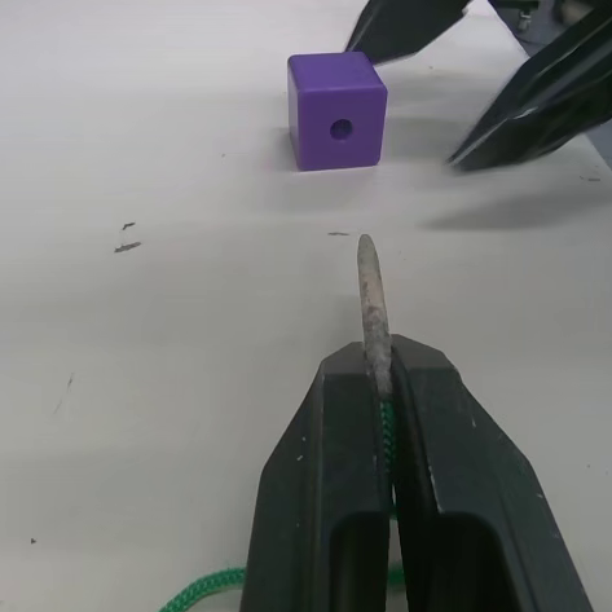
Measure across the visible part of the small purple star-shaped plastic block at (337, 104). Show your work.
Real span ≈ 3.8 cm
Endpoints: (334, 54), (341, 167)
Span in pixels = √((341 − 334)² + (167 − 54)²) = 113 px
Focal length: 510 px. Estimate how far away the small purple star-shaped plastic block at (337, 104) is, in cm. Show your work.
Depth = focal length × real span ÷ span in pixels = 510 × 3.8 ÷ 113 = 17.2 cm
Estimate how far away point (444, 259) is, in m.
0.150
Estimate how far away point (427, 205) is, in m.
0.168
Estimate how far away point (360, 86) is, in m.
0.160
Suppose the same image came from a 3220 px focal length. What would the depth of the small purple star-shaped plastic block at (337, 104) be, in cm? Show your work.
Depth = focal length × real span ÷ span in pixels = 3220 × 3.8 ÷ 113 = 108.3 cm
